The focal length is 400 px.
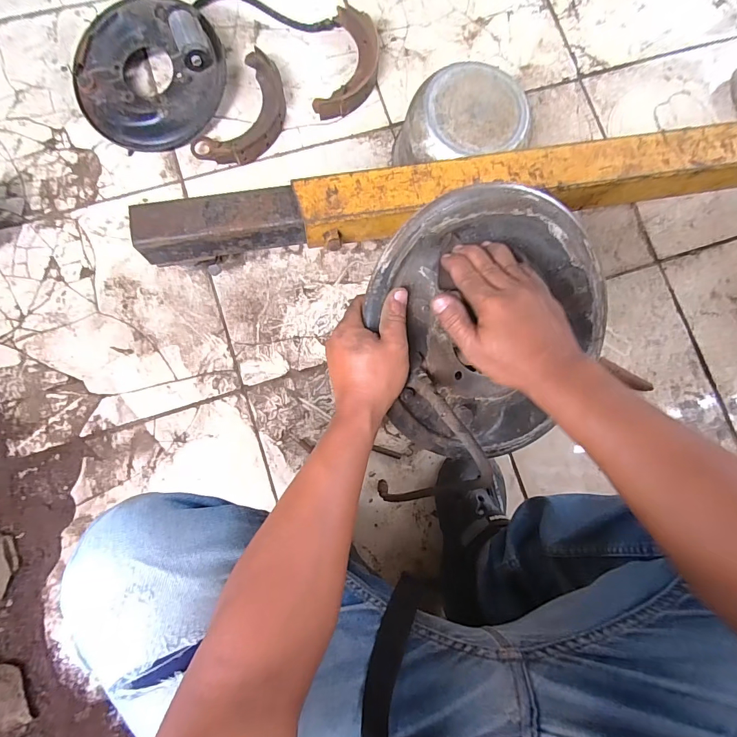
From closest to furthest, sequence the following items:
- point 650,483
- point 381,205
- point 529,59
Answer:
point 650,483 < point 381,205 < point 529,59

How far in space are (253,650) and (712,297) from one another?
949mm

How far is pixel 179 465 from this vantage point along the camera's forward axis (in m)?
0.65

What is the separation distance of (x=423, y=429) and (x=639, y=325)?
1.907ft

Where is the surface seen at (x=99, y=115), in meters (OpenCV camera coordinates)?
(-0.473, -0.440, 0.726)

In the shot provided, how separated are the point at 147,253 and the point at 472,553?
62.4 cm

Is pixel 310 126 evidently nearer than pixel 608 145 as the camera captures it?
No

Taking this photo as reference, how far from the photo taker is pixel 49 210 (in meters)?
0.71

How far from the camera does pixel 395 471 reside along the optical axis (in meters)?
0.67

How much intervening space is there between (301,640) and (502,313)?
28.3 centimetres

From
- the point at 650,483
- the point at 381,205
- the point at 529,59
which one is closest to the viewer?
the point at 650,483

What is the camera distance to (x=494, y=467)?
2.135ft

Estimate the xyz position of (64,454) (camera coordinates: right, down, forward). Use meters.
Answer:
(-0.503, 0.145, 0.646)

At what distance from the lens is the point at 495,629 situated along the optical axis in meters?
0.38

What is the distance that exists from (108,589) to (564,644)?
1.153 ft

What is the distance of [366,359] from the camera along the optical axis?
0.35 meters

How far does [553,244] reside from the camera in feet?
1.40

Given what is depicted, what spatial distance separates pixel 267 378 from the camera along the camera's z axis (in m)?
0.69

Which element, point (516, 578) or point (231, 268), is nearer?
point (516, 578)

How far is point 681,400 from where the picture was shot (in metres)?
0.73

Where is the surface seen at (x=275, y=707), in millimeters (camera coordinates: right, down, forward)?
(-54, 197, 219)

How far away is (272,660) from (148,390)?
56.2 cm
